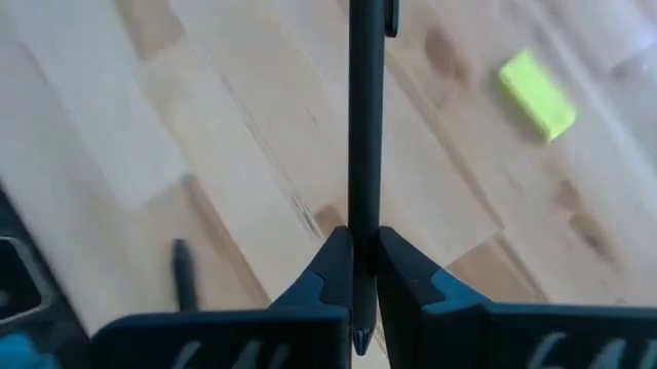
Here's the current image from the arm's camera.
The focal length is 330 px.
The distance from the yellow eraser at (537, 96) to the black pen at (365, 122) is 13cm.
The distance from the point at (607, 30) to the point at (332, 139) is 16cm.
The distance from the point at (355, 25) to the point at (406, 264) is 6cm.
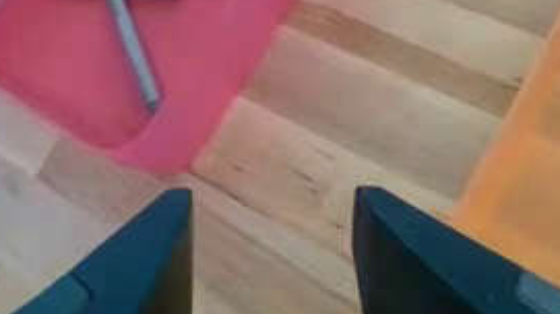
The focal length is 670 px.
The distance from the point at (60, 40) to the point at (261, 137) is 13cm.
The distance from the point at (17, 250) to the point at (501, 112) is 24cm.
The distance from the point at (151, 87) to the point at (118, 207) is 6cm.
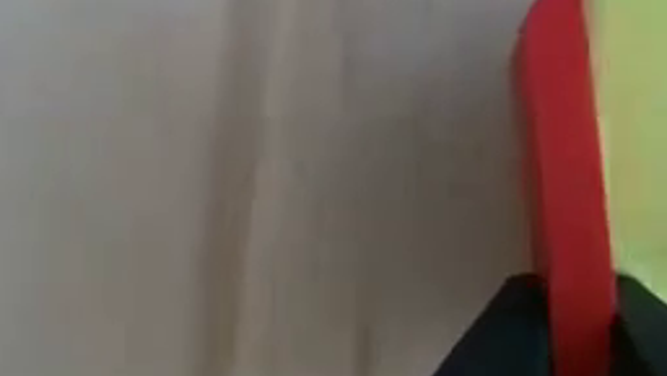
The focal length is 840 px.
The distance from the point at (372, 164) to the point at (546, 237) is 3cm.
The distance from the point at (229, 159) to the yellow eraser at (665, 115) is 6cm.
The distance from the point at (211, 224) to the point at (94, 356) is 2cm.
